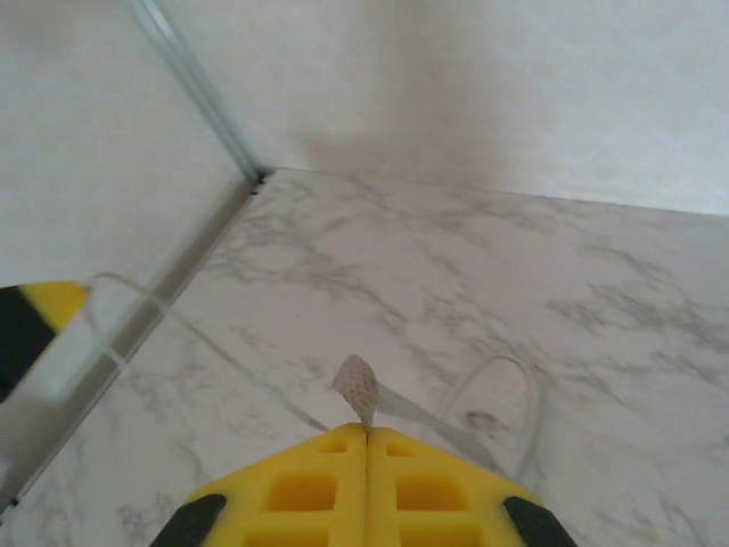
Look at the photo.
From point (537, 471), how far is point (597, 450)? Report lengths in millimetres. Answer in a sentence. The Euclidean distance from point (537, 471) to point (597, 450) measures 59 millimetres.
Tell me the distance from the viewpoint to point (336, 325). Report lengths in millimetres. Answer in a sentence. The distance between the lens and point (336, 325) is 602 millimetres.
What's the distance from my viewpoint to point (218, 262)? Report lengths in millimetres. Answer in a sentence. From the viewpoint of this photo, point (218, 262) is 765 millimetres away.
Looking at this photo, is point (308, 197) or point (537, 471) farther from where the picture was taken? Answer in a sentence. Out of point (308, 197) and point (537, 471), the one further from the camera is point (308, 197).
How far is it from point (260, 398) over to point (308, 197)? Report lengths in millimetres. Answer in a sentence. A straight line from point (260, 398) to point (308, 197) would be 365 millimetres long.
